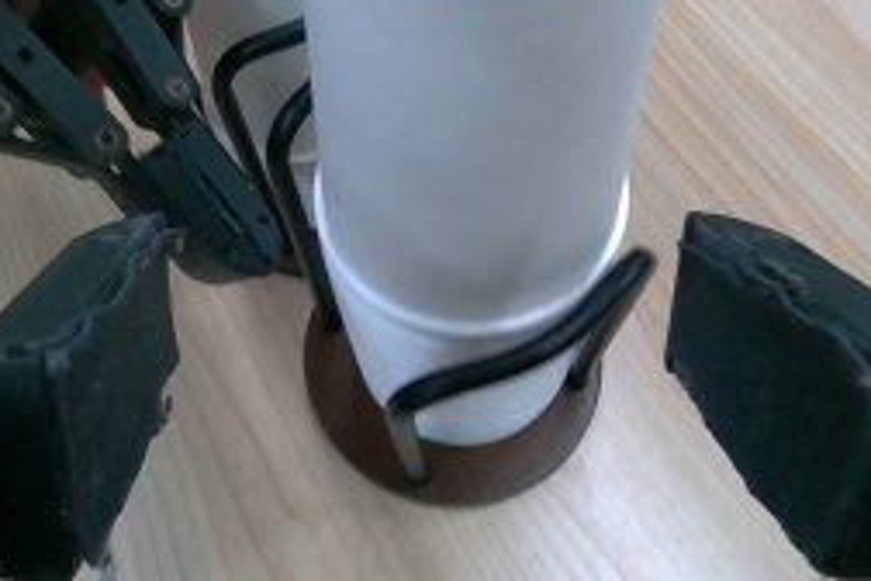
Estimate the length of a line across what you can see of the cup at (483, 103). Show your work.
Actual size: about 5.8 cm
Endpoints: (316, 103), (637, 103)
Size in the image = 637 - 316 = 321 px
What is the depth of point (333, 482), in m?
0.268
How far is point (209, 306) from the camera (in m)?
0.306
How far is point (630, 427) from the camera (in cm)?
26.5
